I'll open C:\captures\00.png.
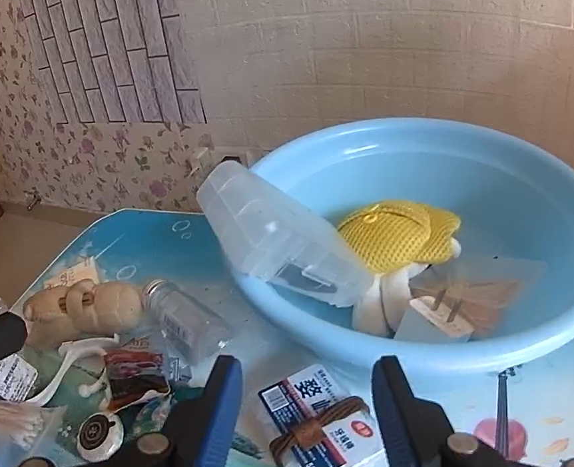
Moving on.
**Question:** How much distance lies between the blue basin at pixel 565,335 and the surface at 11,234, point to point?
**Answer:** 207.7cm

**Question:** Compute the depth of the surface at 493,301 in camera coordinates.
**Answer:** 22.9cm

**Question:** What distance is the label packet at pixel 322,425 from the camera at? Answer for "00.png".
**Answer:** 19.6cm

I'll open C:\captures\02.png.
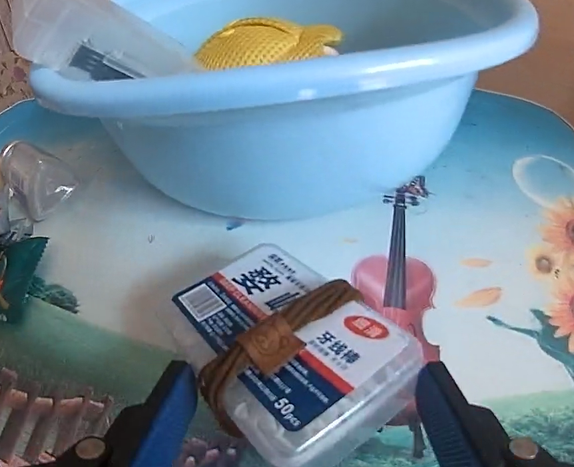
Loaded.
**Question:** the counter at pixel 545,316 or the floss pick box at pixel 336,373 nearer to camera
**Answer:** the floss pick box

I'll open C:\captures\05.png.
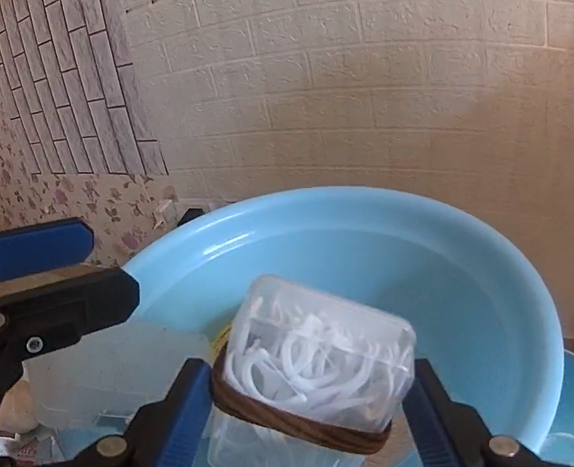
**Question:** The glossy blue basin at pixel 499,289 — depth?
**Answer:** 19.9cm

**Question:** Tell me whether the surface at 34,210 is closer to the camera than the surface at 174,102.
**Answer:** no

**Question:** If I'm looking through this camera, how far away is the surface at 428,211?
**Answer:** 25.5cm

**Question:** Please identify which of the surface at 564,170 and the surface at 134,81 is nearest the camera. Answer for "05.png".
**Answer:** the surface at 564,170

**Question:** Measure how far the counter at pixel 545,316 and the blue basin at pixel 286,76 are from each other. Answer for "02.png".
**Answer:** 13.8cm

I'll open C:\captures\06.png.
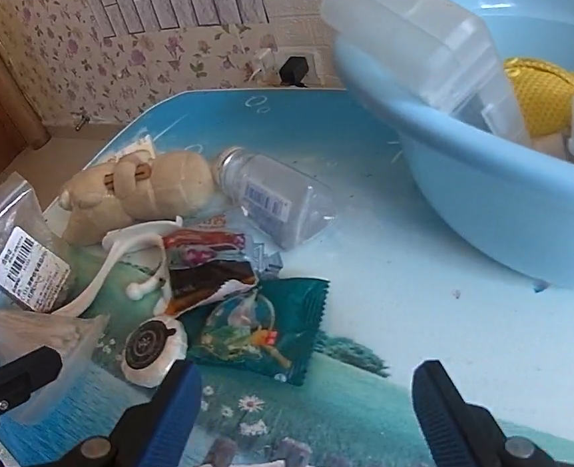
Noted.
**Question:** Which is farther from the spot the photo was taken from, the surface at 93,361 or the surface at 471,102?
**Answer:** the surface at 93,361

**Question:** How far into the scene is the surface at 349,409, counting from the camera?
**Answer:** 15.5cm

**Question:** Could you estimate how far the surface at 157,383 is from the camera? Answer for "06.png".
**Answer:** 17.6cm

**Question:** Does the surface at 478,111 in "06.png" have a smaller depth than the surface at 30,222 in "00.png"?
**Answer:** yes

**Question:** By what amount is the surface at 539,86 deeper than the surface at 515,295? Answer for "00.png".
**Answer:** 37.5cm

